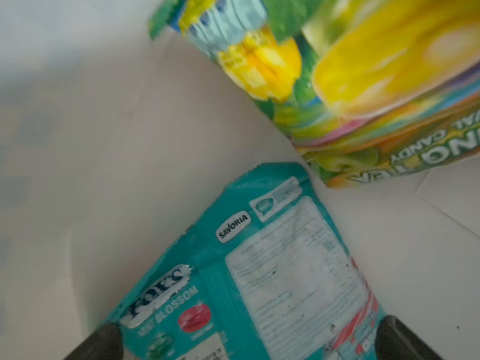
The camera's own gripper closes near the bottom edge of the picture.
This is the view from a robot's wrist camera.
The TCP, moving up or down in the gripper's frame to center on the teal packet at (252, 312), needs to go 1.2 inches down.
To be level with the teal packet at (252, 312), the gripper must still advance 1.4 inches.
